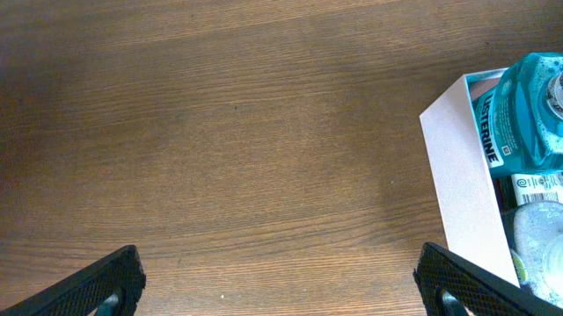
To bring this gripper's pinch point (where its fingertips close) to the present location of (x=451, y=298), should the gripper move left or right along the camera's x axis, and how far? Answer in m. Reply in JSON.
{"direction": "right", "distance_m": 0.050}

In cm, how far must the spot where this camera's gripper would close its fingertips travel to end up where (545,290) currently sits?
19.4

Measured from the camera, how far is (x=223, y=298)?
0.970 ft

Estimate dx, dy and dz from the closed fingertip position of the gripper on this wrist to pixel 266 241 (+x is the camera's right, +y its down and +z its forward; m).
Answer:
(-0.016, 0.054, 0.207)

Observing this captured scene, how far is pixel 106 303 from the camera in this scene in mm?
80

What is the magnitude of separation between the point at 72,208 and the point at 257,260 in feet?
0.755

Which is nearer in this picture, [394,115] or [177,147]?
[394,115]

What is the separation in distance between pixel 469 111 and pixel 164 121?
313mm

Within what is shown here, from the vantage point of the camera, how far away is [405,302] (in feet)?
0.904

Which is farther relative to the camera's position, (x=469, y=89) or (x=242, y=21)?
(x=242, y=21)

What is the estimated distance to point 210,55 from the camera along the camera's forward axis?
356 mm

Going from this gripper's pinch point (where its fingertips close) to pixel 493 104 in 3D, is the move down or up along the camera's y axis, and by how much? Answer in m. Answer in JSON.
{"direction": "up", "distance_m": 0.073}

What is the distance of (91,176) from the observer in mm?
341

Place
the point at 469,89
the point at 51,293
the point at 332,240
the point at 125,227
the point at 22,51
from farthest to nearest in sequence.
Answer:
1. the point at 22,51
2. the point at 125,227
3. the point at 332,240
4. the point at 469,89
5. the point at 51,293

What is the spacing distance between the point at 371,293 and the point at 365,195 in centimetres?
9.7

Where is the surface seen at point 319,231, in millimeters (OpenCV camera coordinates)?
(39, 76, 298)

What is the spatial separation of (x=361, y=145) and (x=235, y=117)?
0.482 ft

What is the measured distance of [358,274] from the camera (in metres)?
0.285

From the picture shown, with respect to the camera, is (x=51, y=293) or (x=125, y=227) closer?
(x=51, y=293)

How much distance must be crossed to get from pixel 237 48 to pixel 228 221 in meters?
0.210

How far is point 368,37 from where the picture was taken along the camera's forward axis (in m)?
0.338

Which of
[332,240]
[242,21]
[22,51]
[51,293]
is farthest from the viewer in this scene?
[22,51]

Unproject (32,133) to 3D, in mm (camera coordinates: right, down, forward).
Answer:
(-320, -32, 362)

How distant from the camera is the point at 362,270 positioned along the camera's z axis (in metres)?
0.286

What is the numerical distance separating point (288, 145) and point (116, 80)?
0.241 metres

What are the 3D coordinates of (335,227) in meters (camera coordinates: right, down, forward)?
(0.055, 0.072, 0.297)

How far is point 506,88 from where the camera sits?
0.195 m
